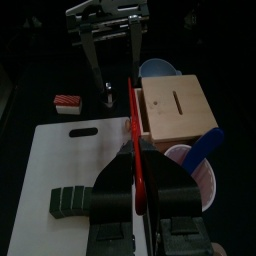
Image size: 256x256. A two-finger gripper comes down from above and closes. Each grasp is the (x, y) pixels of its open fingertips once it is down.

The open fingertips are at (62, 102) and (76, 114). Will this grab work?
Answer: No

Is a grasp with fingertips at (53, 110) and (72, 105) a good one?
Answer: No

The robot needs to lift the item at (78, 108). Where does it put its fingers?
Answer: [[53, 109], [84, 105]]

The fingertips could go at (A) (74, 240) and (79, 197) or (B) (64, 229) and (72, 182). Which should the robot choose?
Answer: B

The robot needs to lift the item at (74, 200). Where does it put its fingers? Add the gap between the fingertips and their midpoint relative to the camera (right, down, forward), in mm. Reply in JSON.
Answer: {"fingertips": [[66, 228], [77, 182]], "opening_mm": 77, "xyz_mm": [-125, 125, 344]}

